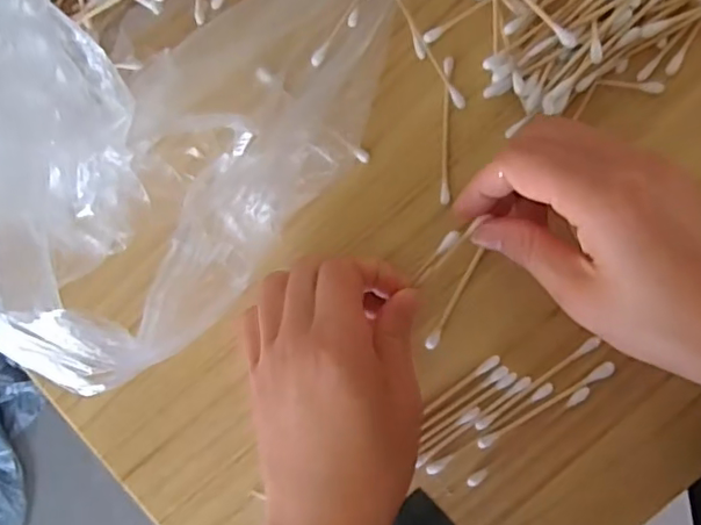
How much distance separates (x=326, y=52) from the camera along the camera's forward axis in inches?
12.59

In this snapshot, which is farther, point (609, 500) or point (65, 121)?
point (609, 500)

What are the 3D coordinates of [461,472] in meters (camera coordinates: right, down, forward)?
(0.054, 0.102, 0.321)

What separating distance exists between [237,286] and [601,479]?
194 mm

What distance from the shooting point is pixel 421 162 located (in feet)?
1.064

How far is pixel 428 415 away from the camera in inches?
12.62

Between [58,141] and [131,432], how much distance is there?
16.4 centimetres

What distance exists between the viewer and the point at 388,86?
0.324 meters

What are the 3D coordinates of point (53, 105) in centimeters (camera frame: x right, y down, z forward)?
(-11.9, -6.3, 26.3)

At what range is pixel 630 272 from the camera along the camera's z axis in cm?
22.8

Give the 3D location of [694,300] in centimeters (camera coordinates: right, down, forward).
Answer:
(11.7, 1.3, 22.3)

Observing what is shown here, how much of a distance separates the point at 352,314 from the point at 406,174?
0.087 metres

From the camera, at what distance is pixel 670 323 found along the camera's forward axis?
0.750 ft

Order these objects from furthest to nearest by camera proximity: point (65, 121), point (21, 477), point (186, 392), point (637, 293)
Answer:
point (21, 477) → point (186, 392) → point (65, 121) → point (637, 293)

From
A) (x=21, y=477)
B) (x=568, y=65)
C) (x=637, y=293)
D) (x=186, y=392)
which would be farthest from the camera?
(x=21, y=477)

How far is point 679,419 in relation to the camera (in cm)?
29.7

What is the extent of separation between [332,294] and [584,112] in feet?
0.472

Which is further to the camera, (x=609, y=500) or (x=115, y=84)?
(x=609, y=500)

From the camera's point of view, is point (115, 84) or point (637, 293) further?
point (115, 84)

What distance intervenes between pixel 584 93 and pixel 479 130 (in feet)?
0.163

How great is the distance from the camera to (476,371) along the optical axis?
0.319 meters

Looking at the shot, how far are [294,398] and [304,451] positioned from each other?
0.83 inches

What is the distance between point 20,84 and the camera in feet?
0.829
